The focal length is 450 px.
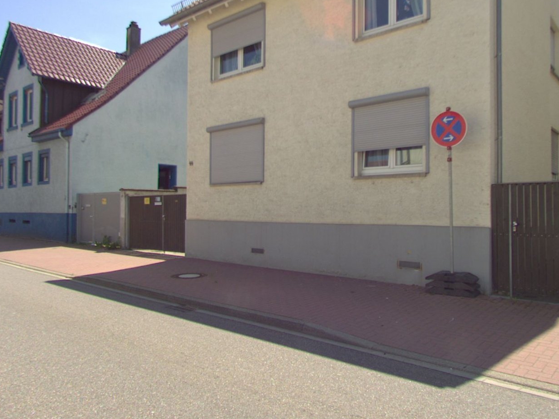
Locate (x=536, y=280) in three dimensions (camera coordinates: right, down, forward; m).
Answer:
(3.98, 1.06, 6.97)

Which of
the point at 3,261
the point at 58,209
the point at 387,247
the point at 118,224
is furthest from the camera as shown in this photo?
the point at 58,209

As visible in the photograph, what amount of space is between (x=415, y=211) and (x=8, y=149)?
21.4 metres

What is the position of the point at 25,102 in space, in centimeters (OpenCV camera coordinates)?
(-1186, -486, 2110)

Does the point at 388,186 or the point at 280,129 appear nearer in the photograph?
the point at 388,186

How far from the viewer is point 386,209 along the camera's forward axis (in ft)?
28.1

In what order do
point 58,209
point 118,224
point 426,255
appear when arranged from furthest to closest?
1. point 58,209
2. point 118,224
3. point 426,255

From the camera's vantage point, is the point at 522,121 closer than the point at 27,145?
Yes

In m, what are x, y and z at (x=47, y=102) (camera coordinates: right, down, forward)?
(-10.24, -4.59, 19.95)

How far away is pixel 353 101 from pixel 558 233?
4.27 meters

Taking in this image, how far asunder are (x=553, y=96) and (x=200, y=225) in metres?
9.57

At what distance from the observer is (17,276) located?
10492mm

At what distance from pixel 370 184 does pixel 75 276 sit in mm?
6895

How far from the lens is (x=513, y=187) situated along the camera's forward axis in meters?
7.06

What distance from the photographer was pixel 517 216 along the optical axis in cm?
706

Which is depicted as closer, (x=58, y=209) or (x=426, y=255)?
(x=426, y=255)

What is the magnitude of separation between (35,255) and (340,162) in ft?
35.9

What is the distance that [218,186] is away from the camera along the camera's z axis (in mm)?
11770

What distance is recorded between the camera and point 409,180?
826cm

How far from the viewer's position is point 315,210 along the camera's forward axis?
9.70m

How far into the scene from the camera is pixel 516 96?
27.7 feet

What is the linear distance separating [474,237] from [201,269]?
19.9 feet

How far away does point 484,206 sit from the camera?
24.2ft
